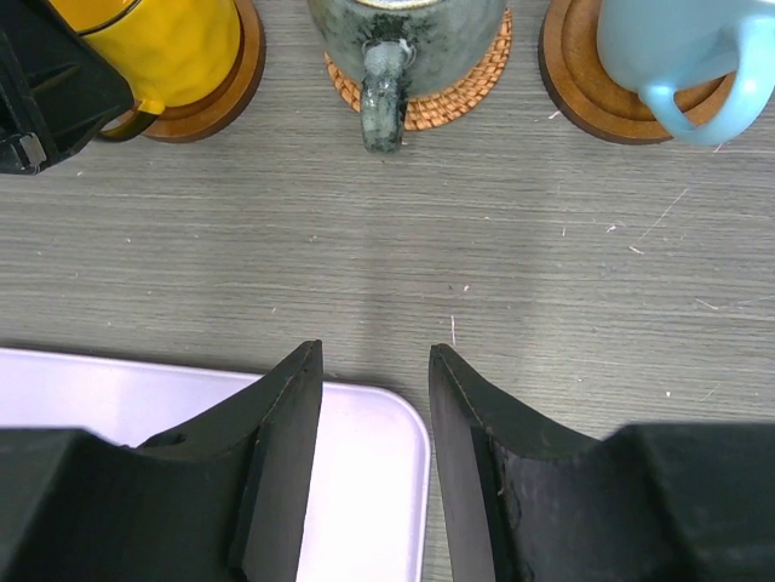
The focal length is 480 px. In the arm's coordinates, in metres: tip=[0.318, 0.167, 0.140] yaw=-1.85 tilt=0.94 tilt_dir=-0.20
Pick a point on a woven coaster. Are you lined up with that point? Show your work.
Woven coaster: pixel (466, 91)
Going straight down, the gripper lands at: (402, 340)
Error right in the image ≈ 0.038 m
Error up in the image ≈ 0.140 m
Image right, in the arm's axes = (cos(yaw), sin(yaw)) = (cos(-1.85), sin(-1.85)) = (-0.276, -0.961)
Image up, in the arm's axes = (-sin(yaw), cos(yaw)) = (0.961, -0.276)
Move = error right · image right + error up · image up = 0.038 · (-0.276, -0.961) + 0.140 · (0.961, -0.276) = (0.124, -0.075) m
Target = tip + move = (0.318, 0.167) + (0.124, -0.075) = (0.442, 0.092) m
Distance to move = √(0.124² + (-0.075)²) = 0.145 m
Lined up (within 0.02 m)? 0.145 ≥ 0.02, so no
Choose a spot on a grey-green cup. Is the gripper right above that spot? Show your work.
Grey-green cup: pixel (406, 29)
Going straight down, the gripper lands at: (402, 340)
Error right in the image ≈ 0.008 m
Error up in the image ≈ 0.128 m
Image right, in the arm's axes = (cos(yaw), sin(yaw)) = (cos(-1.85), sin(-1.85)) = (-0.276, -0.961)
Image up, in the arm's axes = (-sin(yaw), cos(yaw)) = (0.961, -0.276)
Move = error right · image right + error up · image up = 0.008 · (-0.276, -0.961) + 0.128 · (0.961, -0.276) = (0.121, -0.043) m
Target = tip + move = (0.318, 0.167) + (0.121, -0.043) = (0.439, 0.124) m
Distance to move = √(0.121² + (-0.043)²) = 0.128 m
Lined up (within 0.02 m)? 0.128 ≥ 0.02, so no
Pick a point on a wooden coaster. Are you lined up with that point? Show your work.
Wooden coaster: pixel (581, 85)
Going straight down, the gripper lands at: (402, 340)
Error right in the image ≈ 0.100 m
Error up in the image ≈ 0.139 m
Image right, in the arm's axes = (cos(yaw), sin(yaw)) = (cos(-1.85), sin(-1.85)) = (-0.276, -0.961)
Image up, in the arm's axes = (-sin(yaw), cos(yaw)) = (0.961, -0.276)
Move = error right · image right + error up · image up = 0.100 · (-0.276, -0.961) + 0.139 · (0.961, -0.276) = (0.106, -0.134) m
Target = tip + move = (0.318, 0.167) + (0.106, -0.134) = (0.424, 0.033) m
Distance to move = √(0.106² + (-0.134)²) = 0.171 m
Lined up (within 0.02 m)? 0.171 ≥ 0.02, so no
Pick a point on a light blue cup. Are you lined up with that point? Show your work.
Light blue cup: pixel (678, 55)
Going straight down, the gripper lands at: (402, 340)
Error right in the image ≈ 0.121 m
Error up in the image ≈ 0.121 m
Image right, in the arm's axes = (cos(yaw), sin(yaw)) = (cos(-1.85), sin(-1.85)) = (-0.276, -0.961)
Image up, in the arm's axes = (-sin(yaw), cos(yaw)) = (0.961, -0.276)
Move = error right · image right + error up · image up = 0.121 · (-0.276, -0.961) + 0.121 · (0.961, -0.276) = (0.083, -0.150) m
Target = tip + move = (0.318, 0.167) + (0.083, -0.150) = (0.401, 0.017) m
Distance to move = √(0.083² + (-0.150)²) = 0.171 m
Lined up (within 0.02 m)? 0.171 ≥ 0.02, so no
